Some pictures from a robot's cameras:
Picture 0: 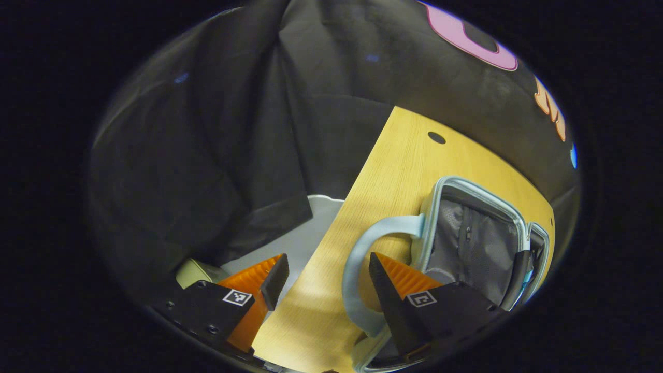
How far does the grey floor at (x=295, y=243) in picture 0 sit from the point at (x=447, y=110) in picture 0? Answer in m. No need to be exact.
roughly 0.96 m
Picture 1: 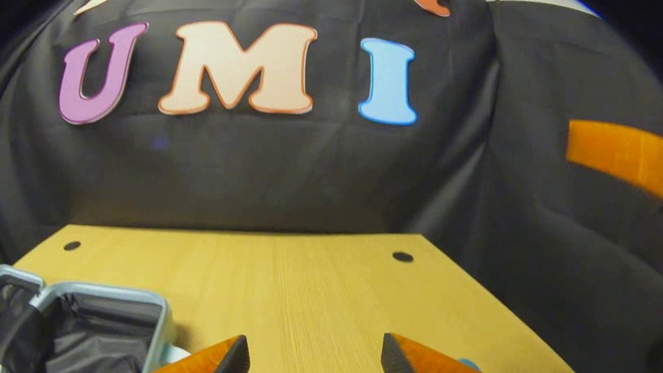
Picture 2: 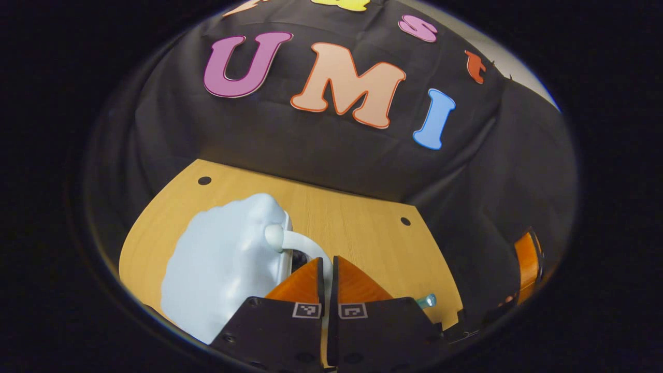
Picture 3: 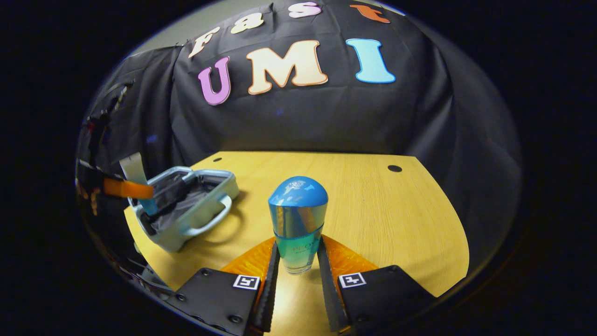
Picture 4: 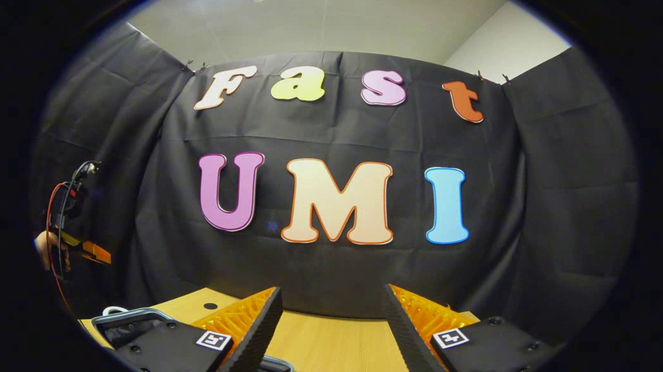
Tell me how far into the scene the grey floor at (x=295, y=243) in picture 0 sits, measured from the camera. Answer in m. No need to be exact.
The camera is 0.85 m from the grey floor at (x=295, y=243) in picture 0.
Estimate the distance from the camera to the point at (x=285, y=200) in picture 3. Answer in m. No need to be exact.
0.09 m from the camera.
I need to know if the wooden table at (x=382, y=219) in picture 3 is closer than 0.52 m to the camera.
Yes
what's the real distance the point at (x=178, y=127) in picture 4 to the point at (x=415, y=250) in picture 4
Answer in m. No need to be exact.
It comes to 1.22 m.
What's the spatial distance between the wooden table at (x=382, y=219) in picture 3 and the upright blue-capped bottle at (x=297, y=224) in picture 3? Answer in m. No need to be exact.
I get 0.31 m.
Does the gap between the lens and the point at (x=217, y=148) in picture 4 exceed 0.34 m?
Yes
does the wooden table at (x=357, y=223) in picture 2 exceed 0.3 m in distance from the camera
Yes
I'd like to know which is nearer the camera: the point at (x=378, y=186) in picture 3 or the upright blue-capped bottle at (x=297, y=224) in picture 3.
Closer: the upright blue-capped bottle at (x=297, y=224) in picture 3
